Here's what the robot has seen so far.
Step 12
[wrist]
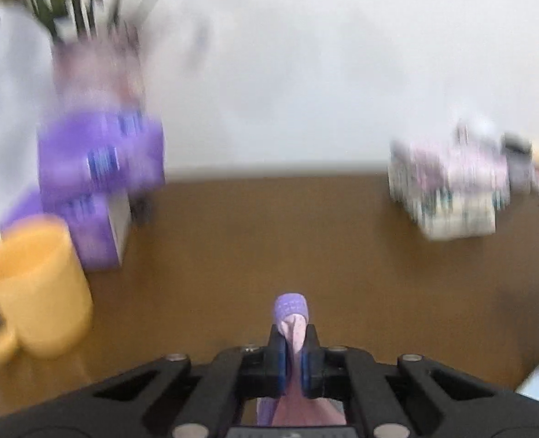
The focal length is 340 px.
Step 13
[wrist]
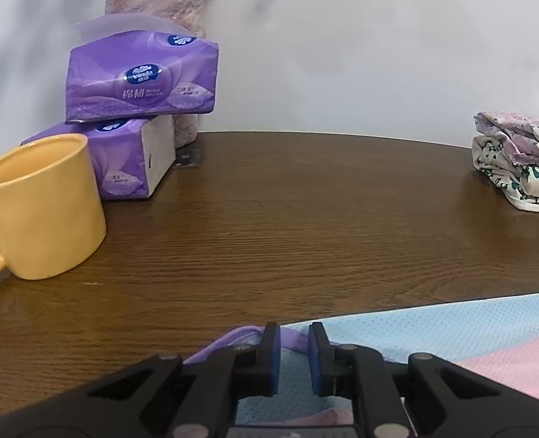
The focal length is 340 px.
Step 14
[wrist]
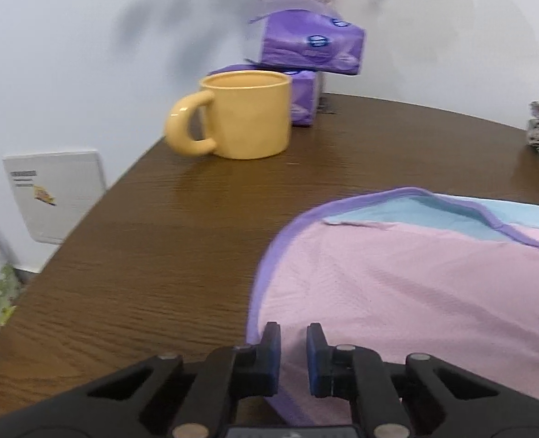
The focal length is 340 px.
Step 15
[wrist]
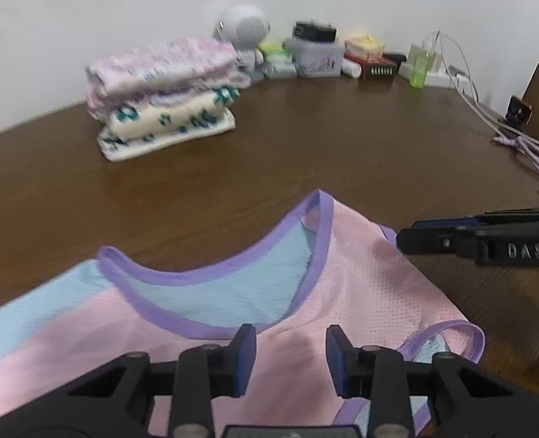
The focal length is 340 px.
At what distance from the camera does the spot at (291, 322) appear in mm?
208 mm
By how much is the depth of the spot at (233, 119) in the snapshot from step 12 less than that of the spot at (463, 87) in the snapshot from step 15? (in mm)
179 mm
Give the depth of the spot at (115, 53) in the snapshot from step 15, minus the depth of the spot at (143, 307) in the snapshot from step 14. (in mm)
268 mm
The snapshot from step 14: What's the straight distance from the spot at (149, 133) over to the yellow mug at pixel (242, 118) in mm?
495 mm
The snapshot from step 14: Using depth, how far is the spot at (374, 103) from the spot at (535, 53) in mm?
387 mm
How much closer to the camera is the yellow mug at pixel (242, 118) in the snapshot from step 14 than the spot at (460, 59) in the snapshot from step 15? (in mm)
568 mm
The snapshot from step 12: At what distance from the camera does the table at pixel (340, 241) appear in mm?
407 mm
